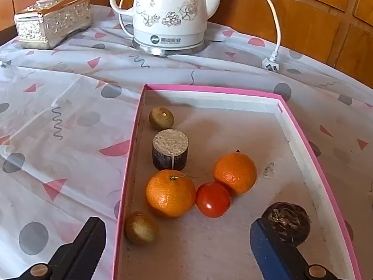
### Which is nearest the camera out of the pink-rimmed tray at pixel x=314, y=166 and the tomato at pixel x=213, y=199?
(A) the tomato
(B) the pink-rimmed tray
A

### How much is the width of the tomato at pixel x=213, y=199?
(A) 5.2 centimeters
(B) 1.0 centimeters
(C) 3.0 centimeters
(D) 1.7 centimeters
C

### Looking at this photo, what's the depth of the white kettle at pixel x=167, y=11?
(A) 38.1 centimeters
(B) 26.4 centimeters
A

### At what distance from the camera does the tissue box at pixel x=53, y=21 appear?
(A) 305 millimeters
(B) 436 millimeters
B

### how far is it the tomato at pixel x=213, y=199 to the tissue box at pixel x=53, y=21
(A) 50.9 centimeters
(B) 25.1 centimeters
A

